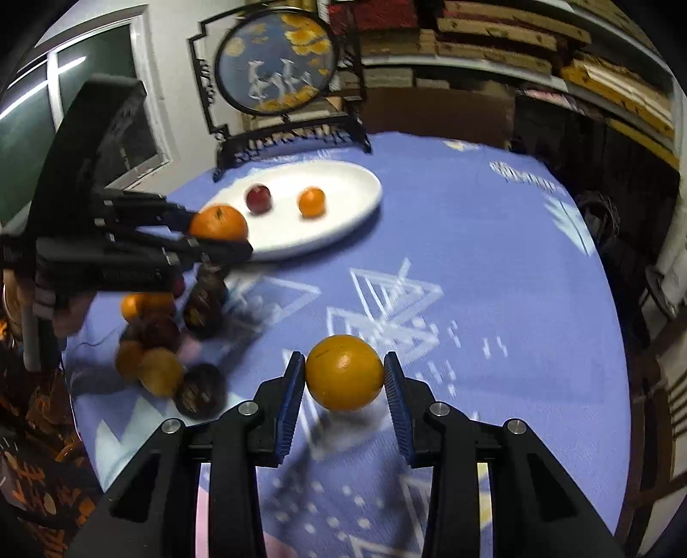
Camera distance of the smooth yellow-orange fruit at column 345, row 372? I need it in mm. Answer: Estimated at 103 mm.
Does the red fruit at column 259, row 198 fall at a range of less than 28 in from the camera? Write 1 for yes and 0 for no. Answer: 1
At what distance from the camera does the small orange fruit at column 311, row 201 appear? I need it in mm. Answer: Looks like 310 mm.
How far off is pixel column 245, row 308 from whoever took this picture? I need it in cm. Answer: Somewhere near 23.3 cm.
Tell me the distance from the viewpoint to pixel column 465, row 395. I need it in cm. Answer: Maybe 15.1 cm.
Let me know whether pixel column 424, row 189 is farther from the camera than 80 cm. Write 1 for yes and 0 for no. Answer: 0
